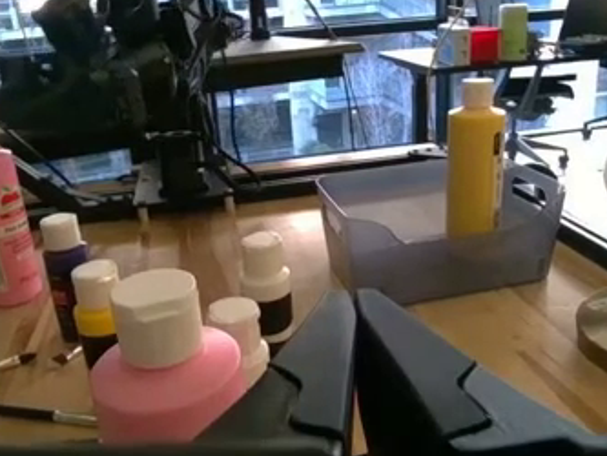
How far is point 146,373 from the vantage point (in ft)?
0.607

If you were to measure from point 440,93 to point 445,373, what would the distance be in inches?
121.78

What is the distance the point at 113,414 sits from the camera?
7.08 inches

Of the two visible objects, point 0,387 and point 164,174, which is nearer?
point 0,387

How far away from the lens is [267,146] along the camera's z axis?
346.9 centimetres

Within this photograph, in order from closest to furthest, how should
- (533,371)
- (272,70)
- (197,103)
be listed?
(533,371) < (197,103) < (272,70)

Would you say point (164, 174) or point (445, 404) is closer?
point (445, 404)

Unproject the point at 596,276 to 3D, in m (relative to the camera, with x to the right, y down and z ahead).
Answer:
(0.259, 0.042, 0.520)

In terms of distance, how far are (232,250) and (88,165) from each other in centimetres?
52.7

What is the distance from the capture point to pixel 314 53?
3.950ft

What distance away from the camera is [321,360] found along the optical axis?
0.076 meters

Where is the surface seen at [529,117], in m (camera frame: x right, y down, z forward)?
(1.314, -0.642, 3.416)

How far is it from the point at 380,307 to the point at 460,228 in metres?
0.428

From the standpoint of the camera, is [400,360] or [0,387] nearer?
[400,360]

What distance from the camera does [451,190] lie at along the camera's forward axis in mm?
505

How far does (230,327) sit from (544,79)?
137.65 inches

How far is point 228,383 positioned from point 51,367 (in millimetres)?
308

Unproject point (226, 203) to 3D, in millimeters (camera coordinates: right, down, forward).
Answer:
(-97, -32, 756)

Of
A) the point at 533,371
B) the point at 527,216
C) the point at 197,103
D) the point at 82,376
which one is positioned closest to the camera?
the point at 533,371

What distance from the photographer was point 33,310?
531 millimetres

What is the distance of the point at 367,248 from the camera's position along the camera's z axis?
0.474 meters

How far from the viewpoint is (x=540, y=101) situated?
340.1 centimetres

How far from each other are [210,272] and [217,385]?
0.401 metres
